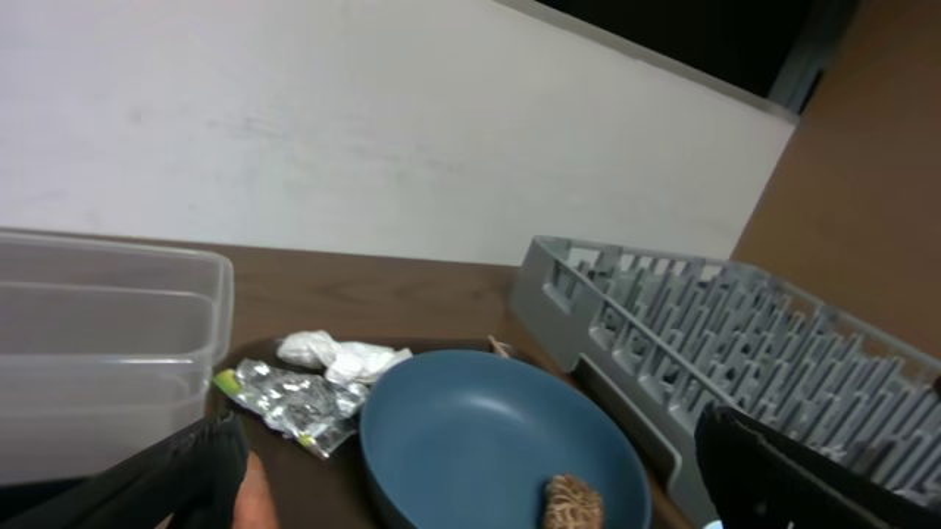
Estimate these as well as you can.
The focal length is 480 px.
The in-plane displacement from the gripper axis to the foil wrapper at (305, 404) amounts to 12 cm to the left and 17 cm down.
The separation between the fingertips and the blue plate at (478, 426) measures 32 cm.
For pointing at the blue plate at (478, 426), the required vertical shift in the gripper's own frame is down.
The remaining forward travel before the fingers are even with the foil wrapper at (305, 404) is 19 cm.
